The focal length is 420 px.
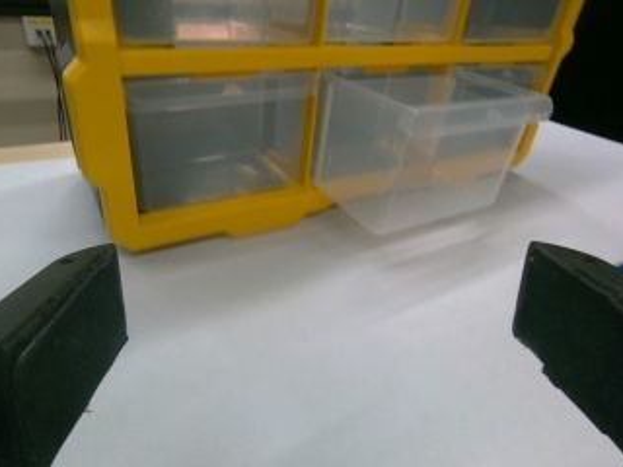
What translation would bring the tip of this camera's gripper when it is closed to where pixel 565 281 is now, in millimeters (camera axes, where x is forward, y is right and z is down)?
(-31, 47, 1)

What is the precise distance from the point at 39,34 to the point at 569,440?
1.53m

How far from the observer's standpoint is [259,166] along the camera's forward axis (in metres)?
0.28

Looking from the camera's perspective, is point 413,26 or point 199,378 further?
point 413,26

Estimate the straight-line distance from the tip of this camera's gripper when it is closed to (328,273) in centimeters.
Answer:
15.4

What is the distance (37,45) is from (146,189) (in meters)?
1.32

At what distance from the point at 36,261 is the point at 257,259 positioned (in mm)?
133

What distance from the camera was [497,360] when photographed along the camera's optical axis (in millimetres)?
224

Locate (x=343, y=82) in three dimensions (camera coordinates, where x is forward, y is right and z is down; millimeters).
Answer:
(252, 18, -89)

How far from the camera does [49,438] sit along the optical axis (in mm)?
61

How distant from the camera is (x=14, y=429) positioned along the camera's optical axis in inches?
2.15

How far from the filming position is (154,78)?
210 mm

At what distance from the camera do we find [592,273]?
3.14 inches

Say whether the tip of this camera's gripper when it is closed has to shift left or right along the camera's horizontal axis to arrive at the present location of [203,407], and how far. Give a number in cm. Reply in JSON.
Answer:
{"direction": "left", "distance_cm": 4.6}

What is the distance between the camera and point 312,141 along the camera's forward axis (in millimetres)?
291

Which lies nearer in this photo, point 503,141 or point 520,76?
point 503,141

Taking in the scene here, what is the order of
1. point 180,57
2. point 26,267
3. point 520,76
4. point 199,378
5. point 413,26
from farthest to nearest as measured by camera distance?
point 520,76 → point 413,26 → point 26,267 → point 180,57 → point 199,378

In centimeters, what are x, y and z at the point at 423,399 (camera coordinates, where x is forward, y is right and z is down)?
(19.7, 5.1, 7.6)

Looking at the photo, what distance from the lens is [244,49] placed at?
0.23 metres

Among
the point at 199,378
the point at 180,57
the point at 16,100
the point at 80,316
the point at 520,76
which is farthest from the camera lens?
the point at 16,100

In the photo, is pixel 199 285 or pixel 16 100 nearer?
pixel 199 285

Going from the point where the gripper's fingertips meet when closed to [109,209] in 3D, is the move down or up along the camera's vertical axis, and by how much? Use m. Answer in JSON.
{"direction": "up", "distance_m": 0.021}

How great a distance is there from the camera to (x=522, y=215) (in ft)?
1.20

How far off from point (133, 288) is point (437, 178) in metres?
0.19

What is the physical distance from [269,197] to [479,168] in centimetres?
13.9

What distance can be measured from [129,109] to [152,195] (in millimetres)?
58

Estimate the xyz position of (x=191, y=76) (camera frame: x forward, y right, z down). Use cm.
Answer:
(22.1, -6.4, -8.4)
